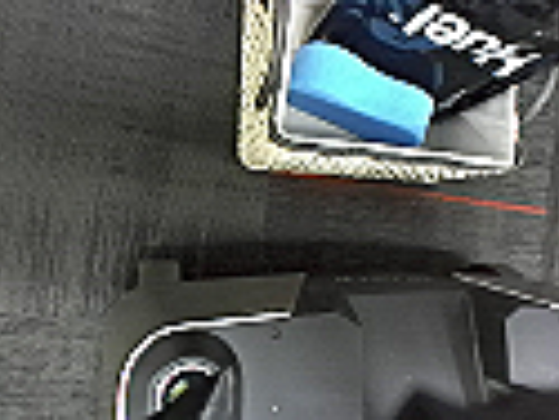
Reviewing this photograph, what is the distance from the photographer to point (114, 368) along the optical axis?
355mm

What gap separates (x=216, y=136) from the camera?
62.8cm

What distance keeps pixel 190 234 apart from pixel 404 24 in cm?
41.6

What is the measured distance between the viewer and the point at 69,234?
0.56m

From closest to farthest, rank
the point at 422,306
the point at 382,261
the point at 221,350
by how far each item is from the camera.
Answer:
1. the point at 221,350
2. the point at 422,306
3. the point at 382,261

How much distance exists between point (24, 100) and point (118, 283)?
0.28 meters

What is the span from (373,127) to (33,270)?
528 millimetres

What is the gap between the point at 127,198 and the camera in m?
0.58

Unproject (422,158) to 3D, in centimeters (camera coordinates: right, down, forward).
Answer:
(19.8, -7.1, 55.4)

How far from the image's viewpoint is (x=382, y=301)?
47.3 cm

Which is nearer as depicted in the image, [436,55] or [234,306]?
[234,306]

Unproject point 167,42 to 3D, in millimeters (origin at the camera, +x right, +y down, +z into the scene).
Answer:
(-167, -250, 604)

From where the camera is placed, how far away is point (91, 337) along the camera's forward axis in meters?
0.57

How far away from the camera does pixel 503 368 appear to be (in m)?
0.47

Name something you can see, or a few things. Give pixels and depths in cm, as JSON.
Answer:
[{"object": "floor", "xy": [69, 167], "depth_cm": 55.9}, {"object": "basket", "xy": [382, 158], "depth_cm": 53.7}]

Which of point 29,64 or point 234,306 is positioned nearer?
point 234,306

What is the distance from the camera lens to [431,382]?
0.47 meters

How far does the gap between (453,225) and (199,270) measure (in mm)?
500
